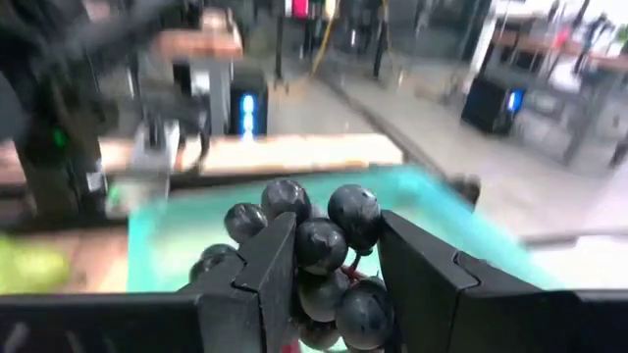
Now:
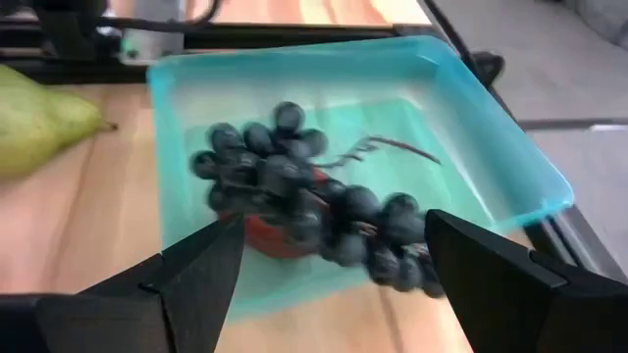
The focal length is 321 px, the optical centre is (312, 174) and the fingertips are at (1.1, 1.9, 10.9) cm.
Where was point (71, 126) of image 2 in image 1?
[29, 281]
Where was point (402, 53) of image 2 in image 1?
[383, 187]
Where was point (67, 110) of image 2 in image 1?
[29, 264]
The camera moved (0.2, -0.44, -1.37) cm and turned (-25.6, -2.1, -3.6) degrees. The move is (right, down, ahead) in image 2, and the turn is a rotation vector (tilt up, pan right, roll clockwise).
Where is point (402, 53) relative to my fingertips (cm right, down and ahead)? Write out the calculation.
In image 1: (383, 187)
Lens distortion: small, but there's too little parallax to triangulate reliably
Estimated depth: about 30.5 cm
Right of the camera = (x - centre x) * depth / focal length = (402 - 312) * 30.5 / 321 = 8.6 cm
Down from the camera = (y - centre y) * depth / focal length = (53 - 174) * 30.5 / 321 = -11.5 cm
Offset = (right, down, depth) - fingertips = (8.6, -11.5, 30.5) - (1.1, 1.9, 10.9) = (7.5, -13.4, 19.6) cm
Between the fingers? no
